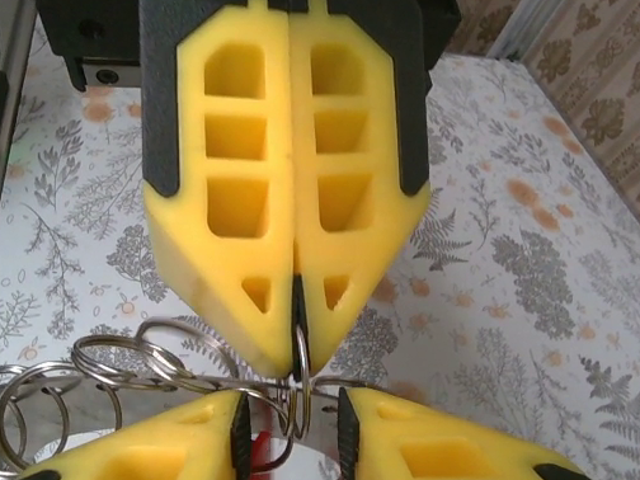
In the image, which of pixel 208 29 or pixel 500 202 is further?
pixel 500 202

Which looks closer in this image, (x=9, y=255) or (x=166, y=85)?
(x=166, y=85)

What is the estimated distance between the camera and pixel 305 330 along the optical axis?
84 millimetres

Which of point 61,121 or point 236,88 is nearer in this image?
point 236,88

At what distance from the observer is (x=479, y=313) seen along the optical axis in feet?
1.549

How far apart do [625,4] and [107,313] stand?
765mm

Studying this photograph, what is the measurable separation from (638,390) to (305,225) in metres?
0.508

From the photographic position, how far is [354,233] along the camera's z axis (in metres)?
0.088

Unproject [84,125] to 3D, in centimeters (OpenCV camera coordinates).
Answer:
(-22.9, -11.2, 46.4)

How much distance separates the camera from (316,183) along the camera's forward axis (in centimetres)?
8.6

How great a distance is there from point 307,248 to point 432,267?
0.420 metres

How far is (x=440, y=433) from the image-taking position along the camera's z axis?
0.244 feet

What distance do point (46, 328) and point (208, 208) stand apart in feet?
1.043

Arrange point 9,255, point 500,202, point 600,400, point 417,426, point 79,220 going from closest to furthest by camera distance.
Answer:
1. point 417,426
2. point 9,255
3. point 79,220
4. point 600,400
5. point 500,202

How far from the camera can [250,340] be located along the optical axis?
0.085m

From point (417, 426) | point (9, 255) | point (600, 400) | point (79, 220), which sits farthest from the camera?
point (600, 400)

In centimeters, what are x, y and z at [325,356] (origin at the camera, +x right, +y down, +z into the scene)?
(0.1, 2.0, 8.6)

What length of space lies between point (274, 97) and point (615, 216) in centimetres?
65.9

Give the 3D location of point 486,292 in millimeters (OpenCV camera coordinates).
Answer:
(160, 50, 490)

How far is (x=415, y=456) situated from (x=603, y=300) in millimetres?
539

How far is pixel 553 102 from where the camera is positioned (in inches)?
31.26

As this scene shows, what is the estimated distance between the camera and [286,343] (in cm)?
8.3

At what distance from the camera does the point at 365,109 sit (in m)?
0.090
